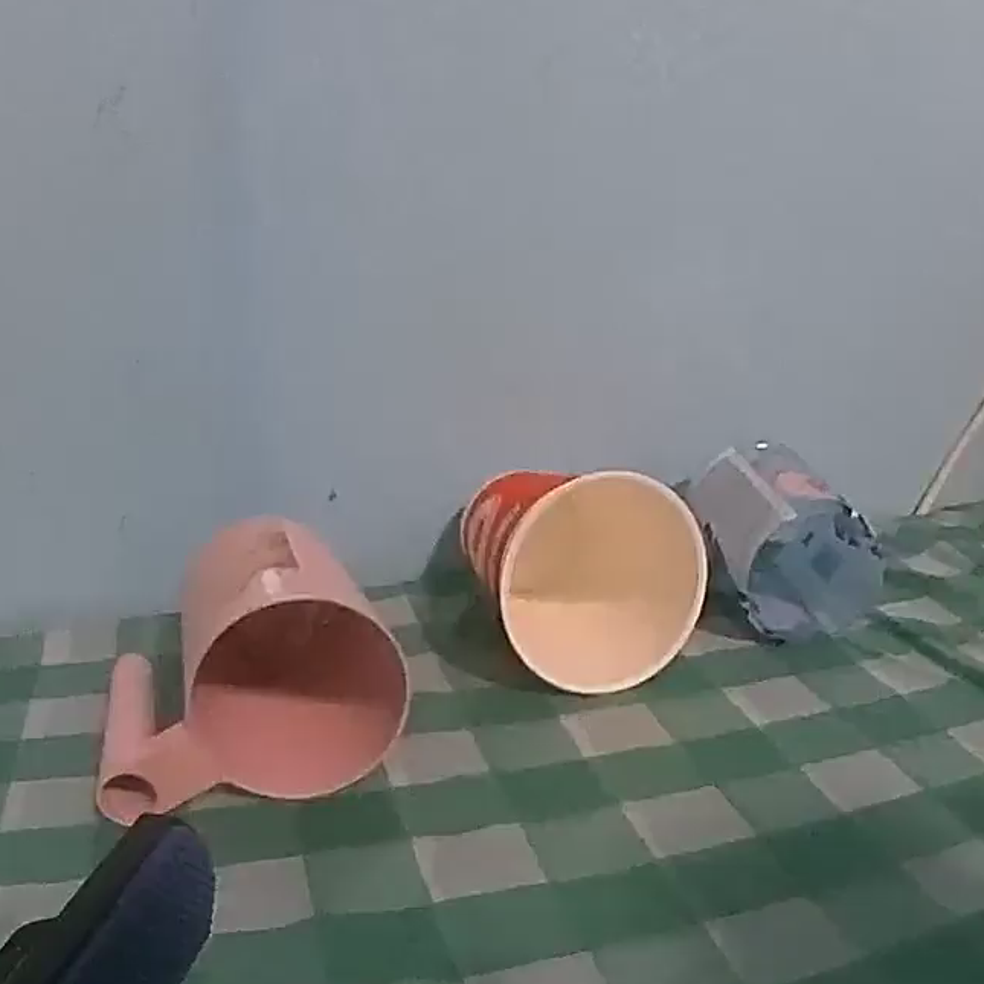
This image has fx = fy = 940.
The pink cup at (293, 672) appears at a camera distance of 35 centimeters.
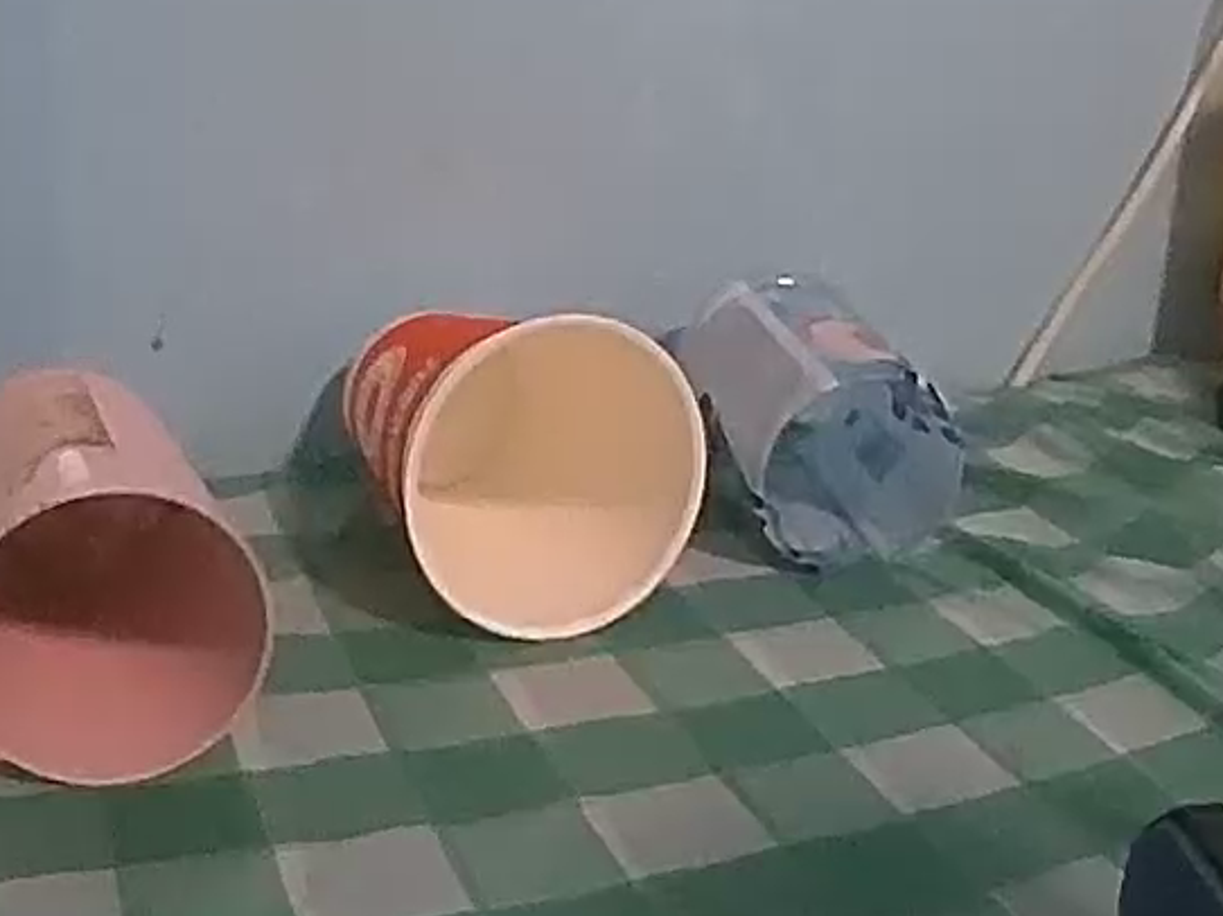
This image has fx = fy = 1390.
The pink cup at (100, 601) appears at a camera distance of 35 centimeters.
